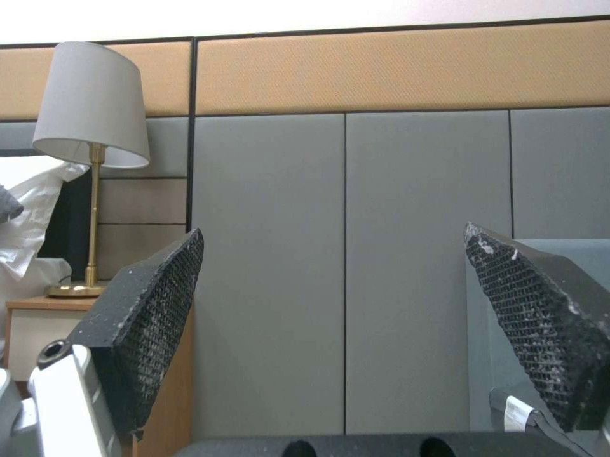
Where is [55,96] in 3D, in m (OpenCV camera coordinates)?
(-0.650, -0.254, 0.798)

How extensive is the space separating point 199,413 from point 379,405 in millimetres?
602

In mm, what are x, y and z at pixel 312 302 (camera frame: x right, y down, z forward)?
(25, 183, 999)

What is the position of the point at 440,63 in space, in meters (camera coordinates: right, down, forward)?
(0.419, -0.379, 0.950)

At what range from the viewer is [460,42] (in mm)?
944

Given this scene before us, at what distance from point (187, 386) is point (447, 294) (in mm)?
855

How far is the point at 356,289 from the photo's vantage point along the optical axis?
0.983 metres

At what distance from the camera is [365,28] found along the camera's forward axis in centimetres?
99.7

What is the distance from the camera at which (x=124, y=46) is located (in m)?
1.064

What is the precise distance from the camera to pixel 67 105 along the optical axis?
800mm

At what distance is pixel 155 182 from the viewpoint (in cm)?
104.5

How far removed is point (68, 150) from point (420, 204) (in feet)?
3.564

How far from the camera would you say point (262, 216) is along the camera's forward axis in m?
1.010

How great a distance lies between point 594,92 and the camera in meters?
0.909

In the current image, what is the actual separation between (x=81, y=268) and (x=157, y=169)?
352 mm

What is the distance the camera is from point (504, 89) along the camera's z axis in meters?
0.934

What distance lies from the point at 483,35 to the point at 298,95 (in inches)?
22.97

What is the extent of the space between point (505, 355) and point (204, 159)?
0.979m
